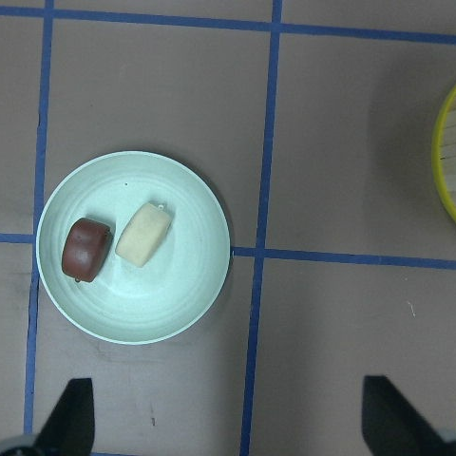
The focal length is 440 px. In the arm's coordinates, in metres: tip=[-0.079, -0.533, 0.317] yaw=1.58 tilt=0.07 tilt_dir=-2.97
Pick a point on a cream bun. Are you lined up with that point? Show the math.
Cream bun: pixel (143, 234)
Where the gripper would land: (205, 272)
Offset right in the image: about -0.064 m
Offset up in the image: about 0.044 m
Image right, in the arm's axes = (cos(yaw), sin(yaw)) = (cos(1.58), sin(1.58)) = (-0.009, 1.000)
Image up, in the arm's axes = (-sin(yaw), cos(yaw)) = (-1.000, -0.009)
Move = offset right * image right + offset up * image up = -0.064 * (-0.009, 1.000) + 0.044 * (-1.000, -0.009) = (-0.043, -0.064) m
New position = tip + move = (-0.079, -0.533) + (-0.043, -0.064) = (-0.122, -0.597) m
Length of the move = sqrt((-0.043)^2 + (-0.064)^2) = 0.077 m
Lined up (within 0.02 m)? 0.077 >= 0.02, so no
